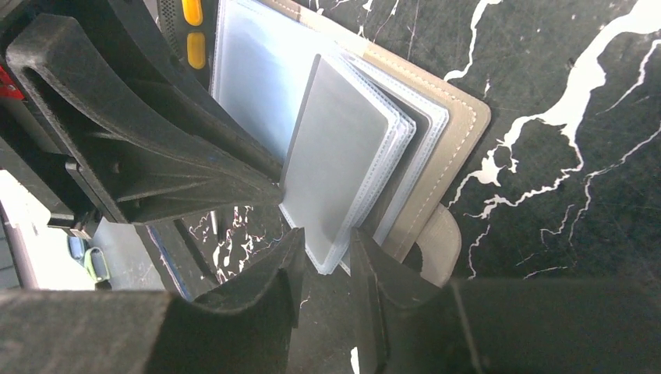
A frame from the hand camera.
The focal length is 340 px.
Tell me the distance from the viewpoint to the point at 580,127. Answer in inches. 3.8 in
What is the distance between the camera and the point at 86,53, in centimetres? 10.7 cm
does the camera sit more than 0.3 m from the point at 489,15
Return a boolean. false
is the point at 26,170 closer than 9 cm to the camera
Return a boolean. false
